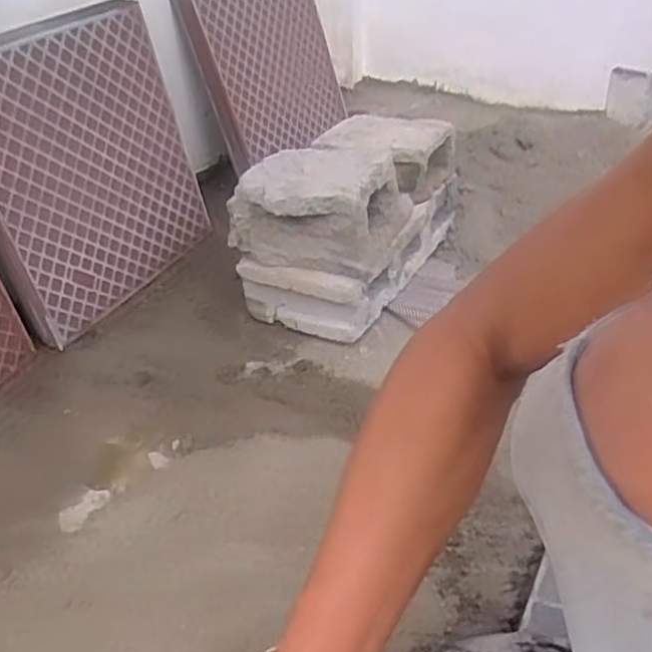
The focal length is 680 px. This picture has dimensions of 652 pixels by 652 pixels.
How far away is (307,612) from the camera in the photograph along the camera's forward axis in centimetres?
37.4

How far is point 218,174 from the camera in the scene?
1.278 m

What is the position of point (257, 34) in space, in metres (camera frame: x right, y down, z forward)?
(-0.117, -0.489, 1.166)

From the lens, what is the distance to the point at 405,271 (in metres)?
1.046

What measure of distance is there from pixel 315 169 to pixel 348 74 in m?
0.815

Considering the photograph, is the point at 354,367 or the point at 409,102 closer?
the point at 354,367

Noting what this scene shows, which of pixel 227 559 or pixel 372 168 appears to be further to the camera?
pixel 372 168

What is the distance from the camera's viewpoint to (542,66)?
1656 millimetres

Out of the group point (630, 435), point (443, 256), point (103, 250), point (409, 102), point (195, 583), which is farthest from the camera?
point (409, 102)

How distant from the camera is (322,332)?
3.148 feet

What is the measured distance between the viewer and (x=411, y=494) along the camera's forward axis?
0.379 m

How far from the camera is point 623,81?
124.0 centimetres

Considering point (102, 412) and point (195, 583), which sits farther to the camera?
point (102, 412)

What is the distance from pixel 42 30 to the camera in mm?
871

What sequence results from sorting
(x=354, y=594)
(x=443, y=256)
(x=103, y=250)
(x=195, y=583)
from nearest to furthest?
1. (x=354, y=594)
2. (x=195, y=583)
3. (x=103, y=250)
4. (x=443, y=256)

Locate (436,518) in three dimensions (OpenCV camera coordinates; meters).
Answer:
(0.063, 0.109, 0.386)

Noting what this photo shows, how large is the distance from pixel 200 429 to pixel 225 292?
30.4 cm

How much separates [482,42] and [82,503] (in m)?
1.345

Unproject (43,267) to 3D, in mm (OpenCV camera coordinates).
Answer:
(-382, -79, 908)

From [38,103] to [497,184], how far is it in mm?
721

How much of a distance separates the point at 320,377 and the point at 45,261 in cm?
40.3

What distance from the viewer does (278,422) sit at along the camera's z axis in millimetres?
838

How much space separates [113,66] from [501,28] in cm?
98.4
